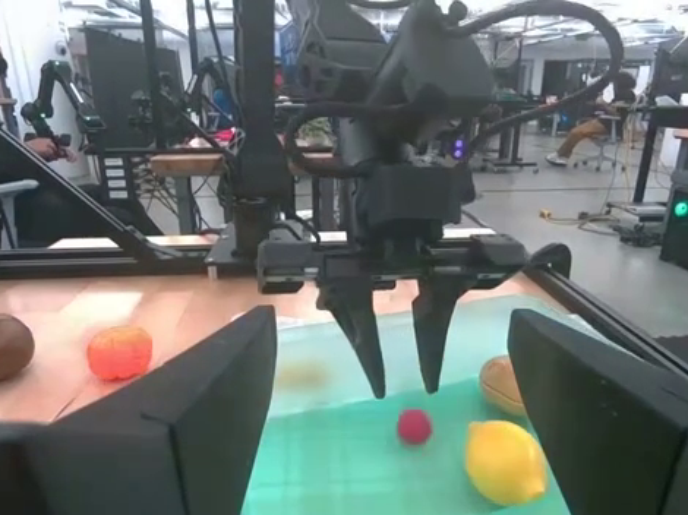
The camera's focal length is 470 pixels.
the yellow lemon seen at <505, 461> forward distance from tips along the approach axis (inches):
4.2
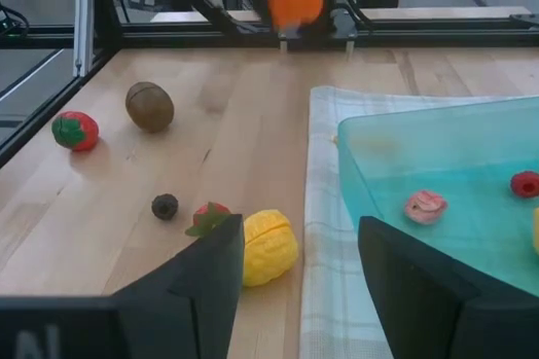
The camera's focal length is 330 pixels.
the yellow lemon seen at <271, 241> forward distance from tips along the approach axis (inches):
4.2
